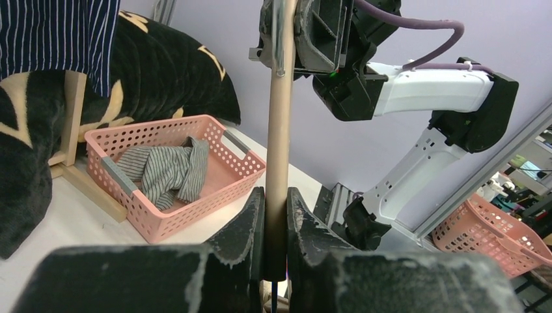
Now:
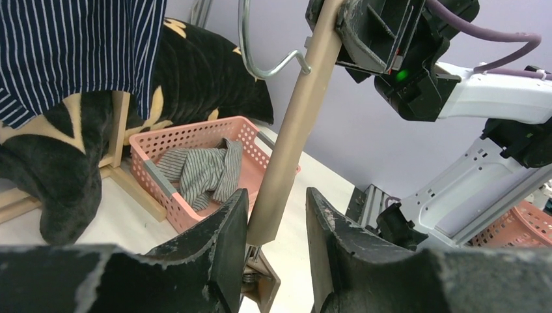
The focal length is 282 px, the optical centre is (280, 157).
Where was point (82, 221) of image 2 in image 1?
[28, 222]
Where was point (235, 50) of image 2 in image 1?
[201, 48]
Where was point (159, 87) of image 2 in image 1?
[118, 81]
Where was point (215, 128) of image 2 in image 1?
[179, 127]
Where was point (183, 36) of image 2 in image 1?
[145, 31]
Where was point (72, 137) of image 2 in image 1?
[16, 129]
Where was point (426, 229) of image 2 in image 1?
[387, 220]
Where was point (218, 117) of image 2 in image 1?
[183, 115]
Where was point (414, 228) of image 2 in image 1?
[376, 220]
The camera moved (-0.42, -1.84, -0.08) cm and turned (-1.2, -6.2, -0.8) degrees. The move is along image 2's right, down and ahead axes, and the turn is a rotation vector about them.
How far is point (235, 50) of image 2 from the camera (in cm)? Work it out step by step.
Same point in image 1: (201, 48)
Lens distortion: small
Corrected for the turn = (201, 48) rotated by (1.2, 6.2, 0.8) degrees = (234, 43)
Parallax in y = 43 - 50 = -7 px, too small to triangulate
Estimated depth ≈ 72.8 cm
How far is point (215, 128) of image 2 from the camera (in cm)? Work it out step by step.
Same point in image 1: (179, 127)
Lens distortion: small
Corrected for the turn = (179, 127) rotated by (1.2, 6.2, 0.8) degrees = (213, 121)
Parallax in y = 121 - 128 = -7 px, too small to triangulate
Estimated depth ≈ 64.1 cm
